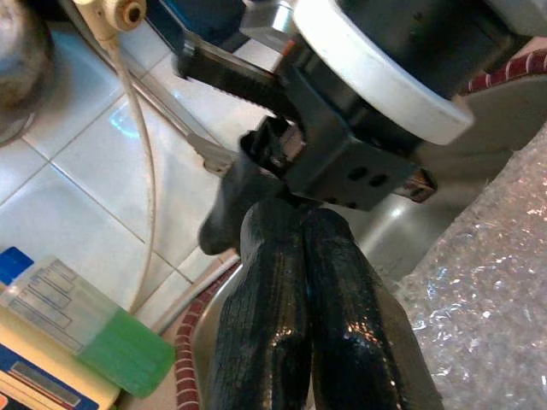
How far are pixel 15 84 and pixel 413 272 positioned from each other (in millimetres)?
447

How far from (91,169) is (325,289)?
51.6cm

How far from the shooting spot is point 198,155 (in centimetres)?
53.6

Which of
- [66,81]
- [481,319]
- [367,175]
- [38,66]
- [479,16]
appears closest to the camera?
[479,16]

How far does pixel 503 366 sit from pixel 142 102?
51.7cm

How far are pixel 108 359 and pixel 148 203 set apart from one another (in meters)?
0.239

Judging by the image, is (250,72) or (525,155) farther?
(525,155)

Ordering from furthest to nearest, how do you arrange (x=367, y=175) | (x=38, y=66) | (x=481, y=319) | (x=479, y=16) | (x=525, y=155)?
(x=38, y=66), (x=525, y=155), (x=481, y=319), (x=367, y=175), (x=479, y=16)

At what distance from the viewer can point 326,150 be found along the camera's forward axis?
96mm

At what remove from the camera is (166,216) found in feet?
1.723

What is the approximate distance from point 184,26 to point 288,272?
1.720 feet

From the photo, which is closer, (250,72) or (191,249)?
(250,72)

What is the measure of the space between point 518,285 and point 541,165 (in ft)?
0.208

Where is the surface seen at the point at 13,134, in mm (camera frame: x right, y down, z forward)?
(-354, -96, 457)

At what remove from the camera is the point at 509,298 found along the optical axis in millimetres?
125

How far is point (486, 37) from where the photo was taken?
8.2 centimetres

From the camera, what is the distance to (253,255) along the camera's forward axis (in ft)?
0.235

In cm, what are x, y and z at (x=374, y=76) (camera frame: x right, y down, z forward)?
(2.4, -3.1, 8.1)

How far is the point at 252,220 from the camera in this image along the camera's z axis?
0.089 metres

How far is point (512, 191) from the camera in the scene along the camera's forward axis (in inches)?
6.08

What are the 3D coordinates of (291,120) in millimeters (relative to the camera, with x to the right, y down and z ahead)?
(5, -30, 122)

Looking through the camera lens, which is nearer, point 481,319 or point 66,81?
point 481,319

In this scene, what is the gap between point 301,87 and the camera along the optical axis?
0.333 feet
